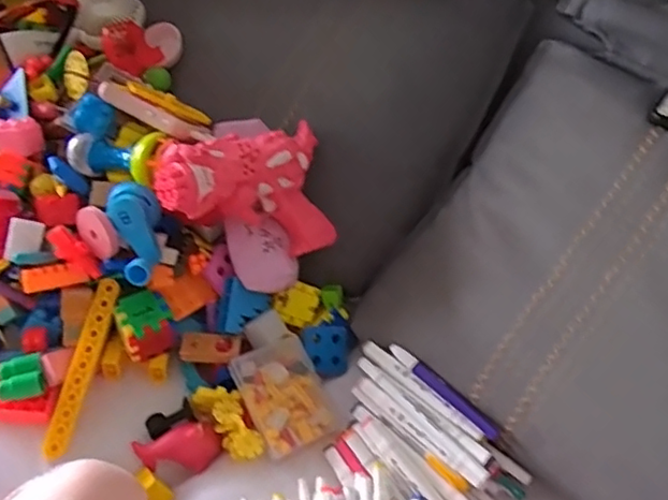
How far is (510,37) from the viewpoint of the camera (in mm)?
754

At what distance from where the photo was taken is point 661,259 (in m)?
0.562

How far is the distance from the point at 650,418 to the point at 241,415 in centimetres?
37.7

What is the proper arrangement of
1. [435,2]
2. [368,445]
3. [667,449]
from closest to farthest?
[667,449], [368,445], [435,2]

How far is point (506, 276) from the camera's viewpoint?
24.22 inches

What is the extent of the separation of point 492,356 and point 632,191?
0.659 ft

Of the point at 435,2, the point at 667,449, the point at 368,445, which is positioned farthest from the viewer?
the point at 435,2

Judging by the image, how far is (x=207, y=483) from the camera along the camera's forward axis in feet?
2.041

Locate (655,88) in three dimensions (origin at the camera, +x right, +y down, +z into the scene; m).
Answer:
(0.335, -0.168, 0.670)

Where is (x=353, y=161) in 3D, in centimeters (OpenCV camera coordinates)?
(2.4, -10.7, 77.6)

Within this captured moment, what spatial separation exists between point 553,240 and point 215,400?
14.41 inches

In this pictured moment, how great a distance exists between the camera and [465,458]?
1.895ft

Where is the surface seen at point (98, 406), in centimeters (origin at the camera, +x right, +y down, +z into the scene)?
(-24.9, 16.5, 67.9)

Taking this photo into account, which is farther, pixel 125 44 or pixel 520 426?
pixel 125 44

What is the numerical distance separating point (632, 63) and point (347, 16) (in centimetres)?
32.4

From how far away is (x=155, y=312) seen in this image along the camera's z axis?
25.35 inches

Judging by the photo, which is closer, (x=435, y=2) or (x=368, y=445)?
(x=368, y=445)

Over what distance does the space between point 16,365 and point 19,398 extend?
0.033 metres

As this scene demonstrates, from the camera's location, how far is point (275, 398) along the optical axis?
0.642 m

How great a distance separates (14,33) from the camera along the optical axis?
77.6 cm

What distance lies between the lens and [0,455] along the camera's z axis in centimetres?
61.3

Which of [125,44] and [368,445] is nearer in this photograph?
[368,445]

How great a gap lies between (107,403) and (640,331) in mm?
527
